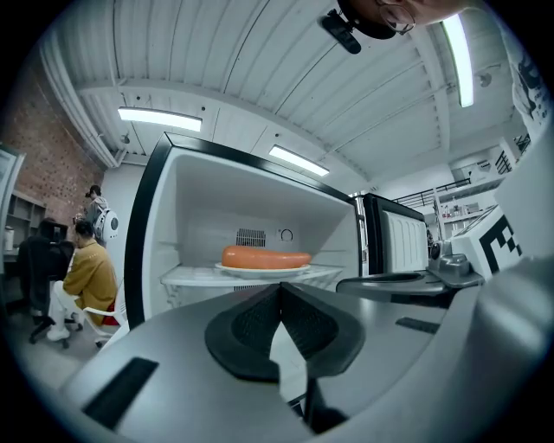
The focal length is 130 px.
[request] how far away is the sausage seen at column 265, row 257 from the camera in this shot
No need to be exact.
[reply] 21 centimeters, roughly.
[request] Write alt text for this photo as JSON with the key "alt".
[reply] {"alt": "Fisheye view from a gripper facing an open white compartment, with people nearby in a bright room"}
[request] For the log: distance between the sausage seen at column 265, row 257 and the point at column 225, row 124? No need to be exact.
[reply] The distance is about 213 centimeters.
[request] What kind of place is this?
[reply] It is an indoor workshop or lab with a white metal ceiling and a brick wall.
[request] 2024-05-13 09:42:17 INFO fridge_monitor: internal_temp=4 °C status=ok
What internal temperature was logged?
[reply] 4 °C
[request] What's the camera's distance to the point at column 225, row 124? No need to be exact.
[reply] Its depth is about 158 centimeters.
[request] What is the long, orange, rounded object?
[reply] It looks like a sausage
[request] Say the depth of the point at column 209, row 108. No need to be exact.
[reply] 128 centimeters or so.
